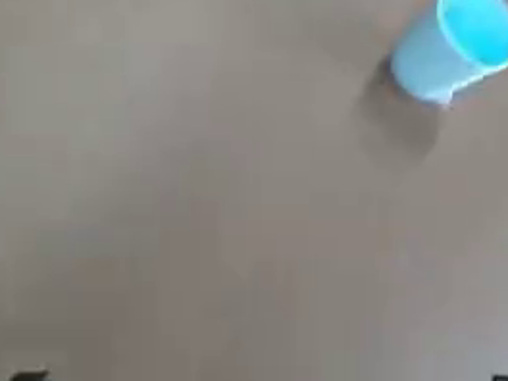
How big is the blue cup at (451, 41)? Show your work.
Real span ≈ 10.6 cm
Edge pixels: (395, 80), (507, 5)
Apparent span = √((507 − 395)² + (80 − 5)²) = 135 px
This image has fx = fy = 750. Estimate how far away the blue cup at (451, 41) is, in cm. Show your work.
Distance from the camera = focal length × real span / apparent span = 750 × 10.6 / 135 = 58.9 cm
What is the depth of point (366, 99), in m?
0.600
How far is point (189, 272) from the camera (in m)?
0.475
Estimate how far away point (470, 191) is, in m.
0.624
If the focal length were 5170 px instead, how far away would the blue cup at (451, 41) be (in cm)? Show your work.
Distance from the camera = focal length × real span / apparent span = 5170 × 10.6 / 135 = 405.9 cm
